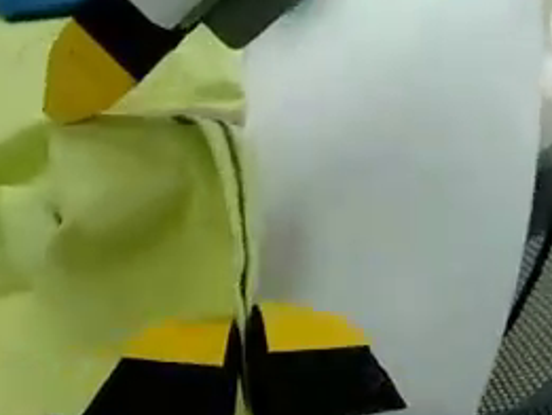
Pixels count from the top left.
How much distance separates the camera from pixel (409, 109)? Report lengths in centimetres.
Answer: around 23.4 centimetres
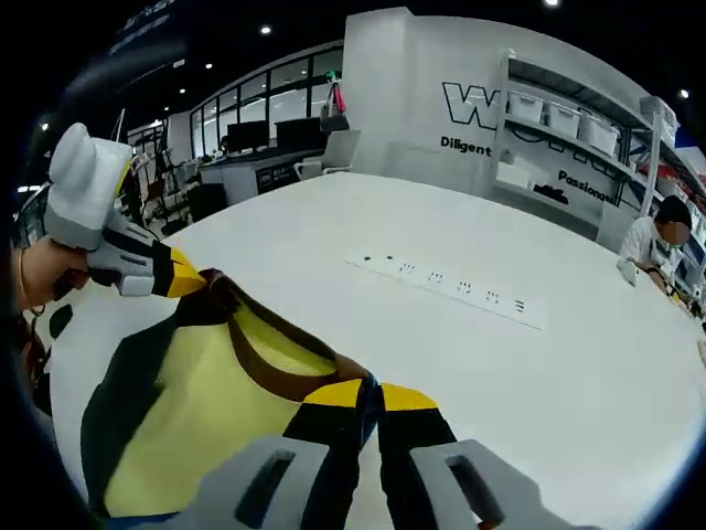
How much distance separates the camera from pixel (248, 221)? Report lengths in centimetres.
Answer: around 46.3 centimetres
